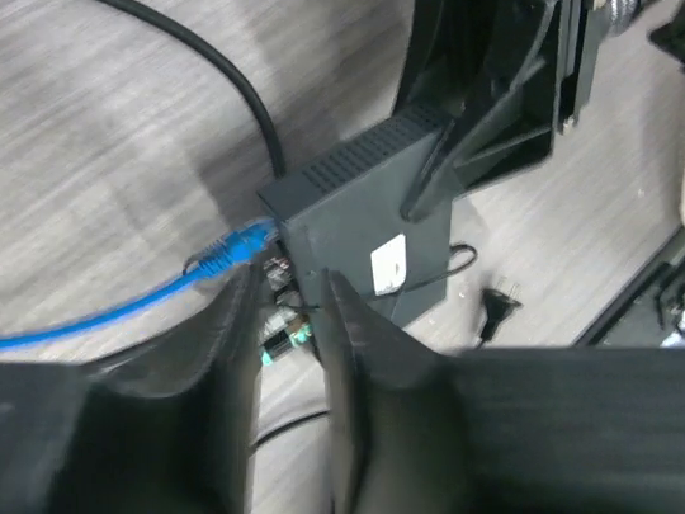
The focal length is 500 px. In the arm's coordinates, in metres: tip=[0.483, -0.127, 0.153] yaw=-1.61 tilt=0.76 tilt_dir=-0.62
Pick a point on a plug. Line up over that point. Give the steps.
Plug: pixel (236, 245)
Where the gripper would land: (174, 189)
Error right in the image ≈ 0.014 m
Error up in the image ≈ -0.016 m
Image right, in the arm's axes = (cos(yaw), sin(yaw)) = (cos(-1.61), sin(-1.61)) = (-0.039, -0.999)
Image up, in the arm's axes = (-sin(yaw), cos(yaw)) = (0.999, -0.039)
Move = error right * image right + error up * image up = 0.014 * (-0.039, -0.999) + (-0.016) * (0.999, -0.039) = (-0.017, -0.013) m
Target = tip + move = (0.483, -0.127) + (-0.017, -0.013) = (0.466, -0.140) m
Distance to move = sqrt((-0.017)^2 + (-0.013)^2) = 0.021 m
Already lined up (within 0.02 m)? 0.021 >= 0.02, so no
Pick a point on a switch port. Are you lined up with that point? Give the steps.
Switch port: pixel (273, 232)
Where the gripper would land: (174, 189)
Error right in the image ≈ 0.029 m
Error up in the image ≈ -0.011 m
Image right, in the arm's axes = (cos(yaw), sin(yaw)) = (cos(-1.61), sin(-1.61)) = (-0.039, -0.999)
Image up, in the arm's axes = (-sin(yaw), cos(yaw)) = (0.999, -0.039)
Move = error right * image right + error up * image up = 0.029 * (-0.039, -0.999) + (-0.011) * (0.999, -0.039) = (-0.012, -0.029) m
Target = tip + move = (0.483, -0.127) + (-0.012, -0.029) = (0.471, -0.156) m
Distance to move = sqrt((-0.012)^2 + (-0.029)^2) = 0.031 m
Lined up (within 0.02 m)? 0.031 >= 0.02, so no
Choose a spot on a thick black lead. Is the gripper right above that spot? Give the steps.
Thick black lead: pixel (147, 19)
Where the gripper would land: (174, 189)
Error right in the image ≈ -0.008 m
Error up in the image ≈ 0.084 m
Image right, in the arm's axes = (cos(yaw), sin(yaw)) = (cos(-1.61), sin(-1.61)) = (-0.039, -0.999)
Image up, in the arm's axes = (-sin(yaw), cos(yaw)) = (0.999, -0.039)
Move = error right * image right + error up * image up = -0.008 * (-0.039, -0.999) + 0.084 * (0.999, -0.039) = (0.084, 0.005) m
Target = tip + move = (0.483, -0.127) + (0.084, 0.005) = (0.567, -0.122) m
Distance to move = sqrt(0.084^2 + 0.005^2) = 0.084 m
Lined up (within 0.02 m)? 0.084 >= 0.02, so no
